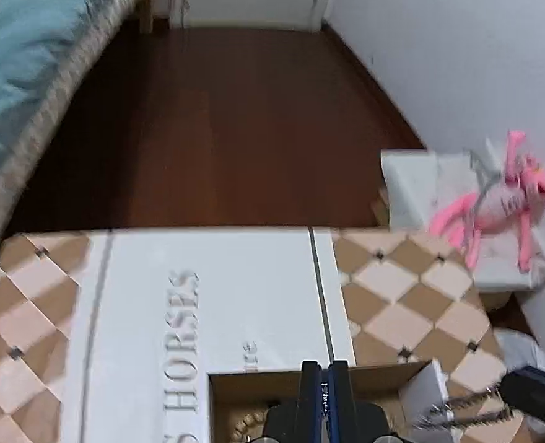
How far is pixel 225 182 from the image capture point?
45.30 inches

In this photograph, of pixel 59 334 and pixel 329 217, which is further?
pixel 329 217

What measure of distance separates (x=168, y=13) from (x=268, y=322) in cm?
223.9

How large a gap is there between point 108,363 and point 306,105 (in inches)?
55.27

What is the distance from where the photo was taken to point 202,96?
149.1cm

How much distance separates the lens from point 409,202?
0.881 meters

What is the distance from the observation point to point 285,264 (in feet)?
1.316

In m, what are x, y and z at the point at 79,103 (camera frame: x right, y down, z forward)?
(-0.811, -0.511, 1.395)

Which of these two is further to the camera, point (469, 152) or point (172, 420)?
point (469, 152)

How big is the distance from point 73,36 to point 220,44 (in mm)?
1359

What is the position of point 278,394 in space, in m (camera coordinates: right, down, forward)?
(0.002, 0.134, 0.276)

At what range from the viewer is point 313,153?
129.8 cm

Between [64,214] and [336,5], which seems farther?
[336,5]

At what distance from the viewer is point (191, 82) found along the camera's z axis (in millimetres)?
1573

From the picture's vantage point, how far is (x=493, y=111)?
3.014ft

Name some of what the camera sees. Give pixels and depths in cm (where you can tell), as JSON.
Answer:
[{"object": "white lettered runner", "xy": [145, 321], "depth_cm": 33.7}, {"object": "thicker silver chain", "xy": [467, 411]}, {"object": "box", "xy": [425, 390], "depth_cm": 26.5}]

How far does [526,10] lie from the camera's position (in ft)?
2.381

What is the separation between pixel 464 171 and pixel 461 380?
776 millimetres
